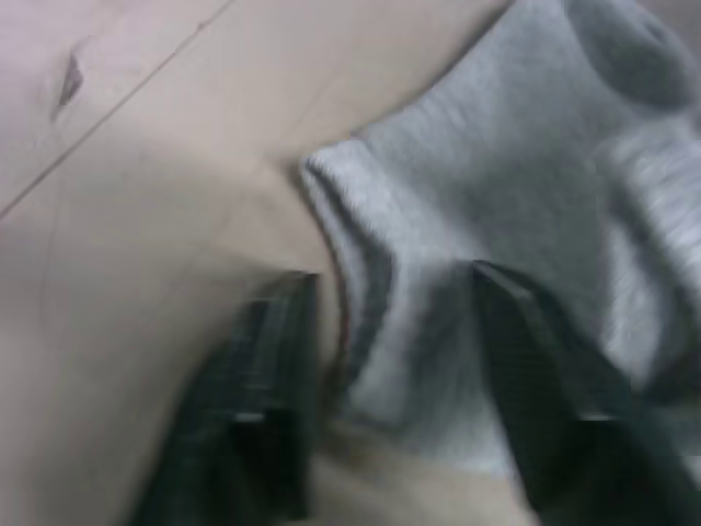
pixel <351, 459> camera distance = 91 mm
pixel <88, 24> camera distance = 115 mm
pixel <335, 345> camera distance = 94 mm
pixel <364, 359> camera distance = 92 mm
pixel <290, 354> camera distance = 66 mm
